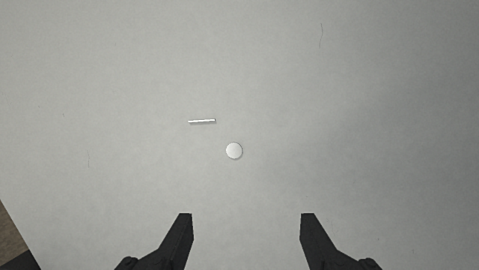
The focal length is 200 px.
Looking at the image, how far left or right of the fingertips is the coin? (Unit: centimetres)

Maybe 1.5 centimeters to the left.

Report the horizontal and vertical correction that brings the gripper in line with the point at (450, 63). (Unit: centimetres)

Slide 21.0 centimeters to the right and 11.9 centimeters up.

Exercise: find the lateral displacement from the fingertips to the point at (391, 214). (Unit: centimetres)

From here, 17.2 centimeters to the right.

